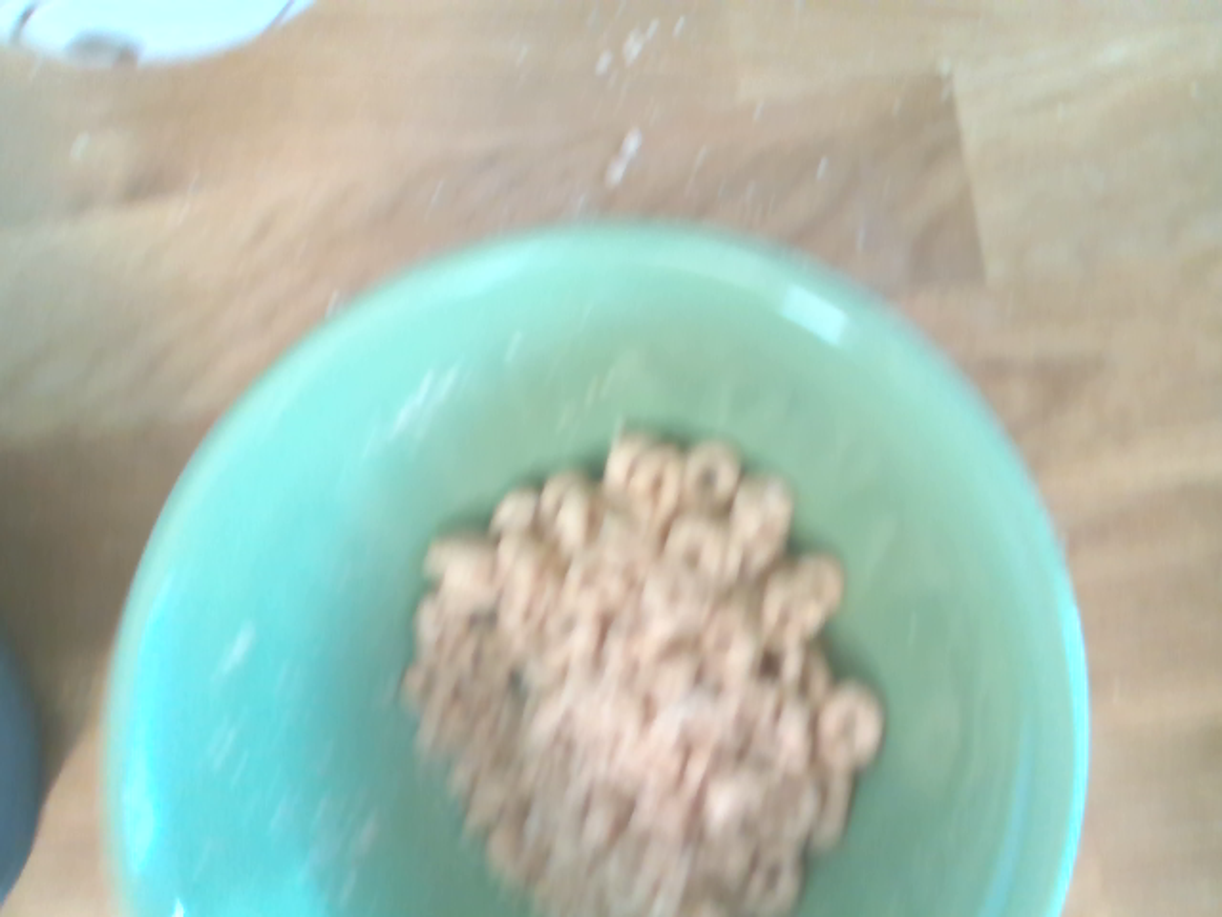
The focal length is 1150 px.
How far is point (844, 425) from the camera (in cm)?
20.6
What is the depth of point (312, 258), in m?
0.270
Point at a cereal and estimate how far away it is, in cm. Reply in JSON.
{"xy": [650, 669], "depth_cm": 22.3}
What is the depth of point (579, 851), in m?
0.230
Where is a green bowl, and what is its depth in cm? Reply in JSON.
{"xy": [306, 631], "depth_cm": 22.2}
